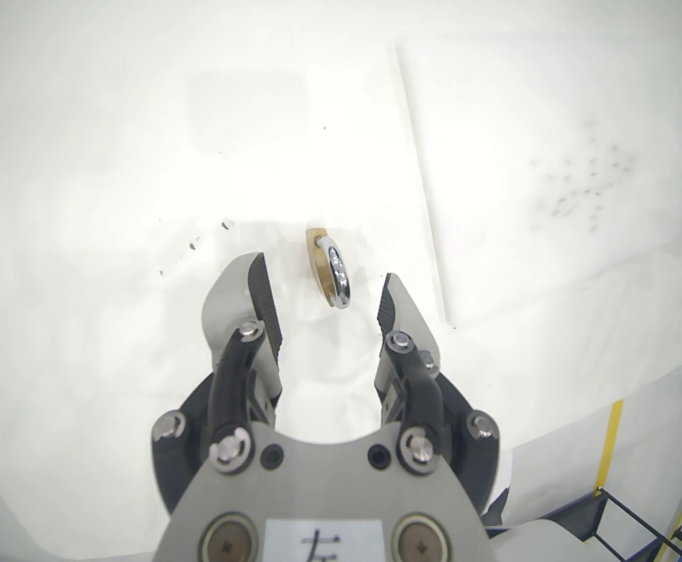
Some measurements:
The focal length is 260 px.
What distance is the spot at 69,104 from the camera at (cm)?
~12.8 cm.
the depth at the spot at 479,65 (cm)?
~16.4 cm.
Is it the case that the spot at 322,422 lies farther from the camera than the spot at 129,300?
Yes.
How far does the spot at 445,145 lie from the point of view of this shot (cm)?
~17.1 cm.
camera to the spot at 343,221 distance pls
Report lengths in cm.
~17.1 cm.
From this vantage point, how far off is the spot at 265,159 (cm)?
~15.4 cm.
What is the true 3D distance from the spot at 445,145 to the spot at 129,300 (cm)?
~23.3 cm.
